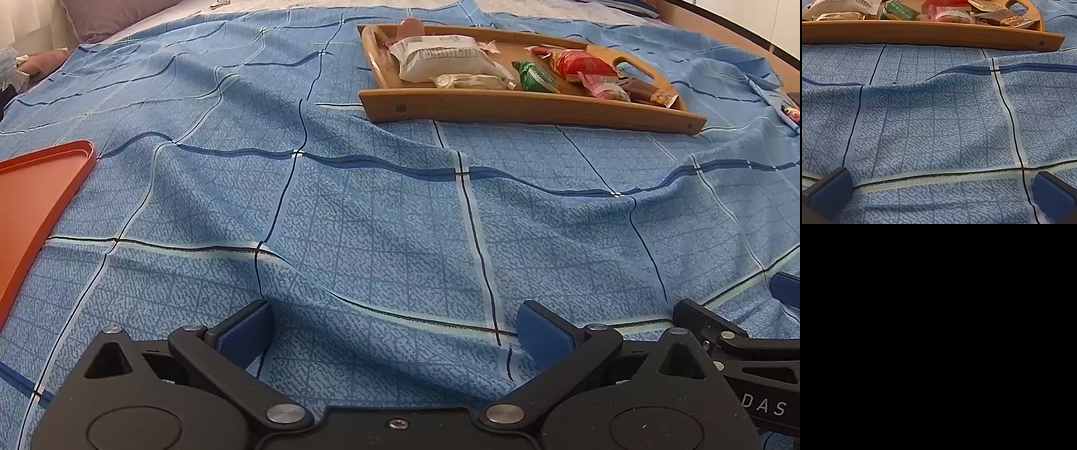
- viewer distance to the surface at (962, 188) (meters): 0.143
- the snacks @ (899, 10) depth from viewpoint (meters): 0.332
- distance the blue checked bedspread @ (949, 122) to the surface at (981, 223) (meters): 0.081
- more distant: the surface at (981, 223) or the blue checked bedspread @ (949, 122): blue checked bedspread @ (949, 122)
